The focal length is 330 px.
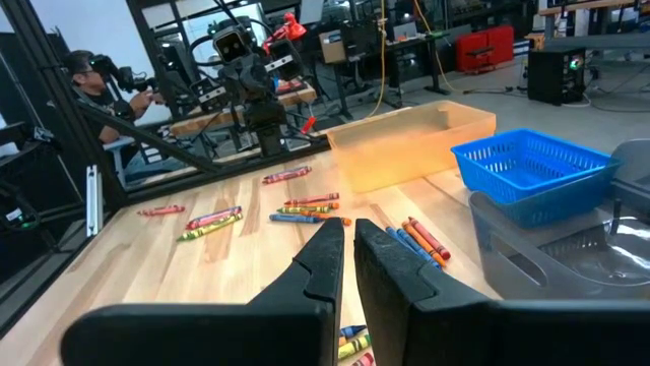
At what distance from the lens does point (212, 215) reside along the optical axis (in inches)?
22.21

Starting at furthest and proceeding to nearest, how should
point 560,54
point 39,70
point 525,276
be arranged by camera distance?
point 560,54, point 39,70, point 525,276

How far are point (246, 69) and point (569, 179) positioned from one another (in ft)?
1.487

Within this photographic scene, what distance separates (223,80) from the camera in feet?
1.772

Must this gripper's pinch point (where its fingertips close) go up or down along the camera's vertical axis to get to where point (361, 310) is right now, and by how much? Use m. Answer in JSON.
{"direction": "down", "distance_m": 0.102}

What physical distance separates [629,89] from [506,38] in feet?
7.465

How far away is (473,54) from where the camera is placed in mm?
4822

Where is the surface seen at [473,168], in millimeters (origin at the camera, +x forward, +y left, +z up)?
(412, -187, 16)

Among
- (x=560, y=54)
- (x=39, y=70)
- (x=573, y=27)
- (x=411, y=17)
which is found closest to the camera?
(x=39, y=70)

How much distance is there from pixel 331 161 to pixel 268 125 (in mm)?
163

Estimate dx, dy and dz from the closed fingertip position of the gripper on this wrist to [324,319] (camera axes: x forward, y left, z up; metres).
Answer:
(-0.074, 0.010, 0.004)

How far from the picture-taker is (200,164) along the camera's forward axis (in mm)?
723

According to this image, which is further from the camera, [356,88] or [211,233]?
[356,88]

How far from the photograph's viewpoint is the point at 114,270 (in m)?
0.477

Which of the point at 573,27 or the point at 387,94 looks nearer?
the point at 573,27

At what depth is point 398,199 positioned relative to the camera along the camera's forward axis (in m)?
0.476

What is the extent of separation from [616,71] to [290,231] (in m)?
4.536

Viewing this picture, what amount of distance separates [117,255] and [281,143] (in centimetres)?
39.2

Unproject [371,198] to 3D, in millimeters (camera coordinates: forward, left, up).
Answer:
(498, -71, -27)

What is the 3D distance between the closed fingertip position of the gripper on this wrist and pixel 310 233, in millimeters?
346

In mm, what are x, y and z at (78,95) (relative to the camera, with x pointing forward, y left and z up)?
(637, 476, 166)

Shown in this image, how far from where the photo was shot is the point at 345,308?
1.024ft

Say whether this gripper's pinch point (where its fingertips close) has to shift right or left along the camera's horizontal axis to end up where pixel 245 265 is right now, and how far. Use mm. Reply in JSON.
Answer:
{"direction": "left", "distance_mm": 109}

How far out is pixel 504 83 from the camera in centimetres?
400.3

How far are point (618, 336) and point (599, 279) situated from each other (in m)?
0.318

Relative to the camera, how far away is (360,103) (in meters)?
4.520

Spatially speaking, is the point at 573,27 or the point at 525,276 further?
the point at 573,27
